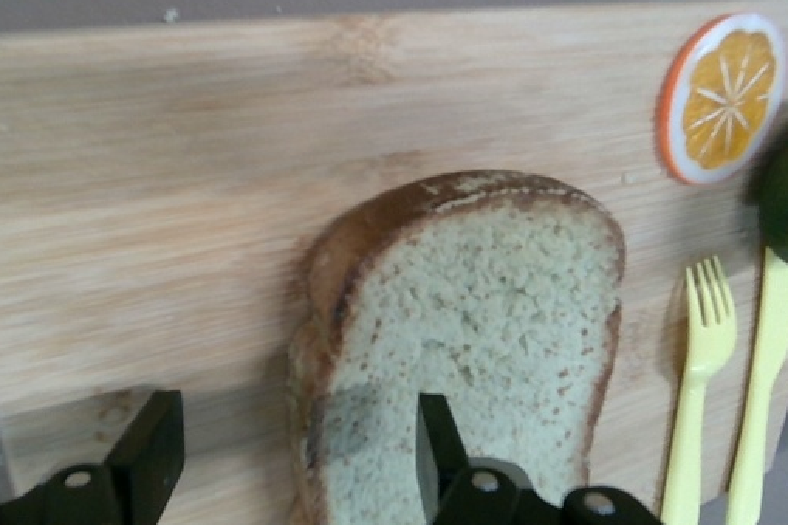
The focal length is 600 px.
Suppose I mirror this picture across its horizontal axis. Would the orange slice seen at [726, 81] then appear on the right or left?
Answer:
right
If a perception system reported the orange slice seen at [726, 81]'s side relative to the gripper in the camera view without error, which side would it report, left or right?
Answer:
right
